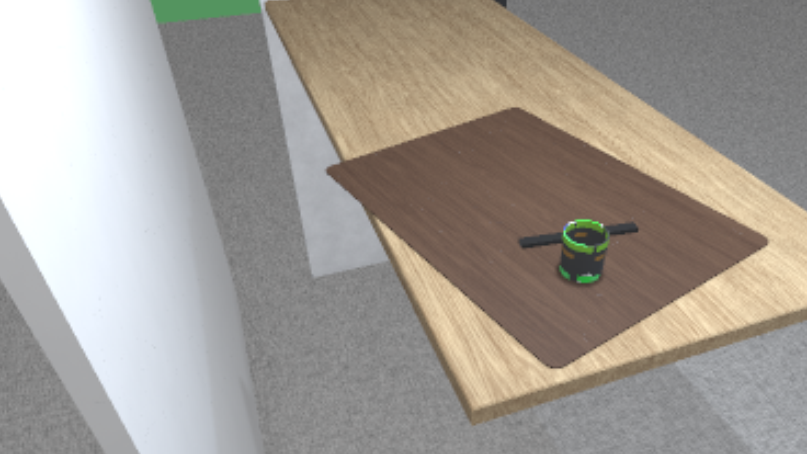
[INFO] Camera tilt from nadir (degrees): 56
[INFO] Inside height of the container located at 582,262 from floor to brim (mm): 51
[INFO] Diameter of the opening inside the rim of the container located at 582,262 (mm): 50
